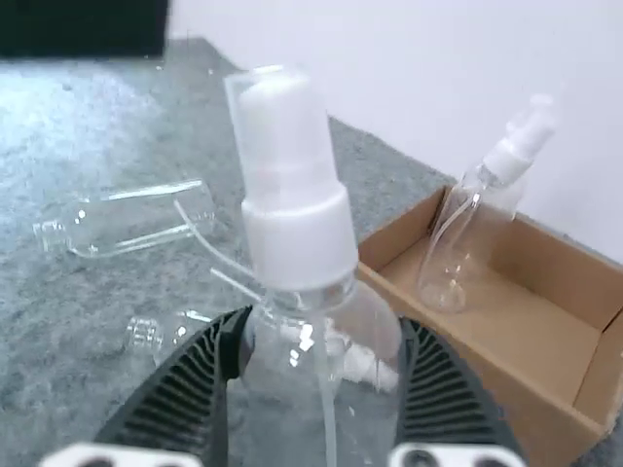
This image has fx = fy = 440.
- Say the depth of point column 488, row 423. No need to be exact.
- Around 81 mm.
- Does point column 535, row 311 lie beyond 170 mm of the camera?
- yep
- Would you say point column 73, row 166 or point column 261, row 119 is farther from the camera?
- That's point column 73, row 166.
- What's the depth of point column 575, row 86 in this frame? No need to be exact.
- The depth is 381 mm.
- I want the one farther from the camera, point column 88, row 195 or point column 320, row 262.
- Point column 88, row 195 is deeper.
